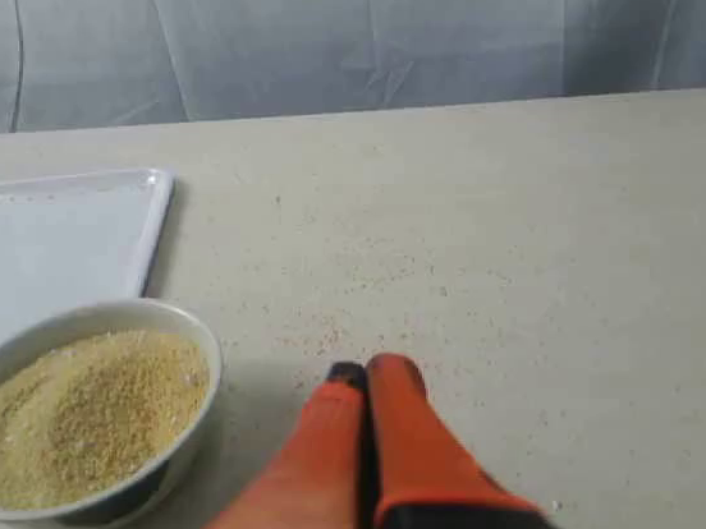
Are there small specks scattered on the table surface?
Yes, small reddish and dark specks are scattered across the table.
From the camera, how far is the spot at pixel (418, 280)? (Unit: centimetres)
roughly 43.1cm
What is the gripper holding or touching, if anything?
The gripper does not appear to be holding anything.
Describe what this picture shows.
A gripper with orange-red fingers reaches over a pale, speckled table with a bowl of yellowish grainy material and a white tray on the left, and grey fabric-like material behind.
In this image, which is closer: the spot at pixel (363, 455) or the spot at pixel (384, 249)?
the spot at pixel (363, 455)
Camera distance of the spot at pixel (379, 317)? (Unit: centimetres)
roughly 40.4cm
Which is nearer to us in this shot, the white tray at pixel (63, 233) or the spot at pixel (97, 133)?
the white tray at pixel (63, 233)
